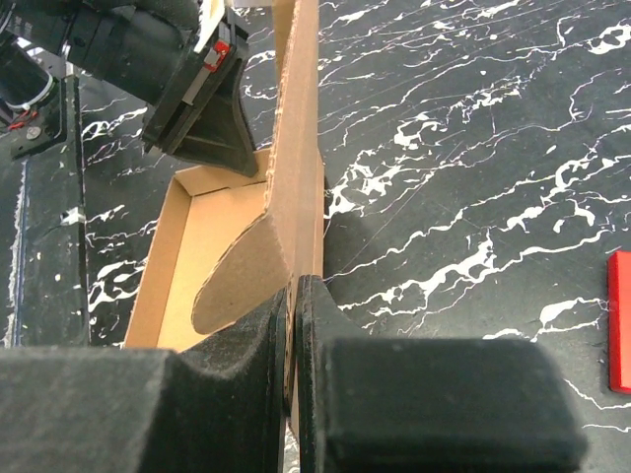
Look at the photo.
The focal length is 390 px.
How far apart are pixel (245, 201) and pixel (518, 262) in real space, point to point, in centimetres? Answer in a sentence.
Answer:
As the crow flies, pixel (245, 201) to pixel (518, 262) is 22.5 centimetres.
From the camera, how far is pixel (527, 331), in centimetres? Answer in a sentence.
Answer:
The range from the camera to pixel (527, 331) is 25.2 centimetres.
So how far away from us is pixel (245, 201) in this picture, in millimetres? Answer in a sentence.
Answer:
Along the camera's viewing axis, pixel (245, 201) is 348 millimetres out.
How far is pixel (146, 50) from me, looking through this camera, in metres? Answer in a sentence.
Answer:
The estimated depth of pixel (146, 50) from the camera is 0.234 metres.
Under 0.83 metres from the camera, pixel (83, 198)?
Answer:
Yes
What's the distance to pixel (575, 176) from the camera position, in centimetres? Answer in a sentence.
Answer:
Relative to the camera, pixel (575, 176) sits at a depth of 29.1 centimetres.
